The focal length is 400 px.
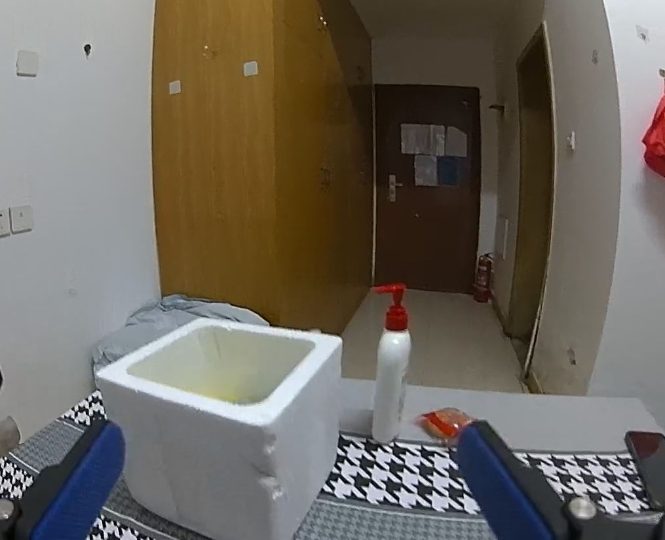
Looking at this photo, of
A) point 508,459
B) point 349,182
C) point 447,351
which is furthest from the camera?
point 349,182

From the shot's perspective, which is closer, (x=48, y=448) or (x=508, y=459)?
(x=508, y=459)

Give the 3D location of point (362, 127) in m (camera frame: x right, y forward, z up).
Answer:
(0.270, 3.233, 1.196)

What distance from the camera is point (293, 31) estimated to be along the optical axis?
61.45 inches

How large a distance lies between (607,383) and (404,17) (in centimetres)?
321.3

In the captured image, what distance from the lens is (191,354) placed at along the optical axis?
1.368 feet

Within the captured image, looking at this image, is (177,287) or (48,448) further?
(177,287)

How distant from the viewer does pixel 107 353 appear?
1265 millimetres

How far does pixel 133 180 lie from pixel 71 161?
35.4 cm

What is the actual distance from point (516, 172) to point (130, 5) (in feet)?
8.705

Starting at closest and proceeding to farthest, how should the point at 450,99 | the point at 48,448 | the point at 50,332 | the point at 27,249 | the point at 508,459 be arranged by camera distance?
the point at 508,459, the point at 48,448, the point at 27,249, the point at 50,332, the point at 450,99

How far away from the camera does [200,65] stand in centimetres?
146.4

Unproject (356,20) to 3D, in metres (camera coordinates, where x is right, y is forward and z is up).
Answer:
(0.249, 2.887, 2.086)

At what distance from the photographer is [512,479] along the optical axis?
77 mm

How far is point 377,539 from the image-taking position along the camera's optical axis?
0.318m

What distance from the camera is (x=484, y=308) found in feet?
11.381

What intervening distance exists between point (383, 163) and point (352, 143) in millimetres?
1048

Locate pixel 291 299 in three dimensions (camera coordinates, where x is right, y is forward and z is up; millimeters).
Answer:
(-179, 1771, -130)

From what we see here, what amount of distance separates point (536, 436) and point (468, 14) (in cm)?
344.4

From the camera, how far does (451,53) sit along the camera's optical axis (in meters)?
3.438

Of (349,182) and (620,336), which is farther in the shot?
(349,182)

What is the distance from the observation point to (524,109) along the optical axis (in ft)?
7.971

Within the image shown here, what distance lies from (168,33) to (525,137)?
2.285 m
